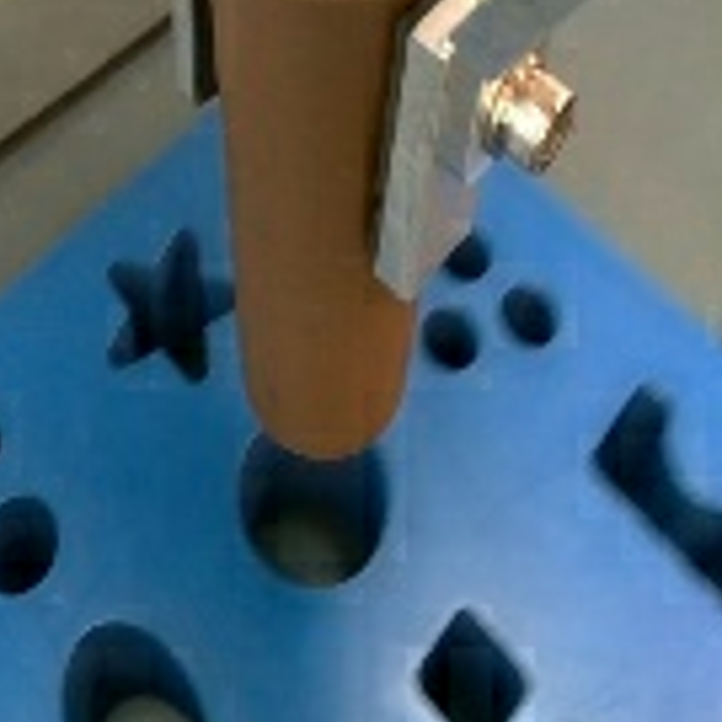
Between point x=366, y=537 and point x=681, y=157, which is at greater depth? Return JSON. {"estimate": "point x=681, y=157"}
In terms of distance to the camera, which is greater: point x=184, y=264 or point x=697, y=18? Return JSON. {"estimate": "point x=697, y=18"}
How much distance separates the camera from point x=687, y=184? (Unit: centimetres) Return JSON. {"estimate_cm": 37.5}
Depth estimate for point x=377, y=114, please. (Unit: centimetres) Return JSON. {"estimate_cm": 12.9}
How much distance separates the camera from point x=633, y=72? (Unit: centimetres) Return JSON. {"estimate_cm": 40.4}
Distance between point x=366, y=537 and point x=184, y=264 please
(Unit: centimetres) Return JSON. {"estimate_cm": 9.2}
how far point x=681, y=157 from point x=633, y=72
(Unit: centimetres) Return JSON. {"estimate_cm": 4.3}
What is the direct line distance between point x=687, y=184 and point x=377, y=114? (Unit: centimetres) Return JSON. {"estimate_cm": 28.3}
